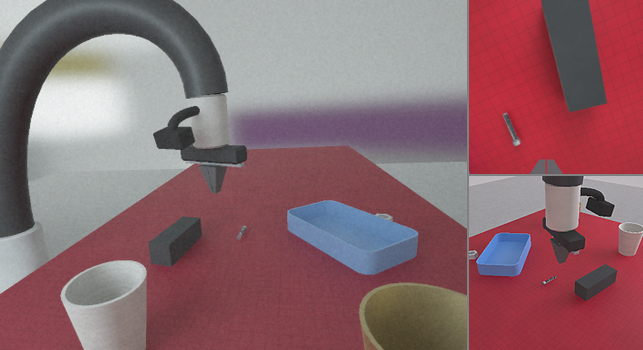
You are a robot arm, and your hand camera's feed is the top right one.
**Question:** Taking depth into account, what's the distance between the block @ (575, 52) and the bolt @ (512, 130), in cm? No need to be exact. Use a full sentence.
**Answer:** The 3D distance between the block @ (575, 52) and the bolt @ (512, 130) comes to 11 cm.

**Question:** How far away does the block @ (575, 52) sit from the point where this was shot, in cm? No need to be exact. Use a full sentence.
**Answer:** The camera is separated from the block @ (575, 52) by 13 cm.

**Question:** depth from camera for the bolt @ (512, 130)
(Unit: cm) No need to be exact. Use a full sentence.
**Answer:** The estimated depth of the bolt @ (512, 130) from the camera is 17 cm.

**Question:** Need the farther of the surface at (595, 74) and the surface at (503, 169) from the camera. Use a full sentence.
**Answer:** For the surface at (595, 74) versus the surface at (503, 169), the deeper object is the surface at (503, 169).

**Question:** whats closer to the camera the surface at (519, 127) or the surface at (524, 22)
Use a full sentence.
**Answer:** For the surface at (519, 127) versus the surface at (524, 22), closer to the camera is the surface at (524, 22).

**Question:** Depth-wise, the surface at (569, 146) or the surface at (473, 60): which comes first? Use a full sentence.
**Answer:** Between the surface at (569, 146) and the surface at (473, 60), the one that comes first in depth is the surface at (473, 60).

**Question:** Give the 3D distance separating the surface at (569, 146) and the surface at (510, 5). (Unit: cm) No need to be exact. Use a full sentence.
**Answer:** Between the surface at (569, 146) and the surface at (510, 5), the distance is 17 cm.

